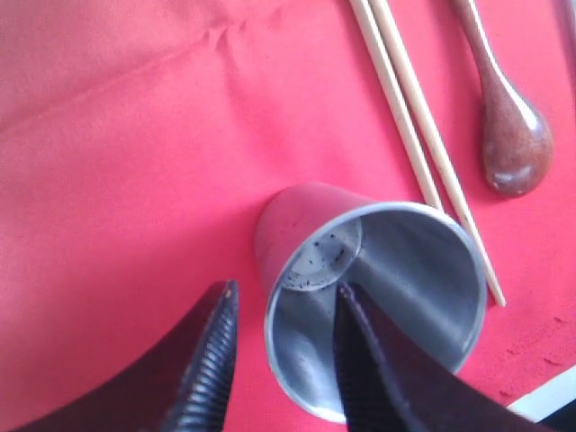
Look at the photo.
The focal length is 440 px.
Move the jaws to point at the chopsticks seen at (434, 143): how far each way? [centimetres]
7.2 centimetres to the right, then 1.9 centimetres up
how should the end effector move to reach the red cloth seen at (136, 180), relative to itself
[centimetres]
6.7 centimetres to the left, then 1.0 centimetres up, then 8.3 centimetres forward
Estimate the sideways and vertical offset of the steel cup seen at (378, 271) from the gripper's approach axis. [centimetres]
4.2 centimetres to the right, then 3.6 centimetres down
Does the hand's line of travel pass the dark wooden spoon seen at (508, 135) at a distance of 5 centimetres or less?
No
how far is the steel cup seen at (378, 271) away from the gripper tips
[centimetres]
10.1 centimetres
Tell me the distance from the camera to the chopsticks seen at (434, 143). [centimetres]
22.1 centimetres
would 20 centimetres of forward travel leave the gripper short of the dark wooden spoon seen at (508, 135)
No
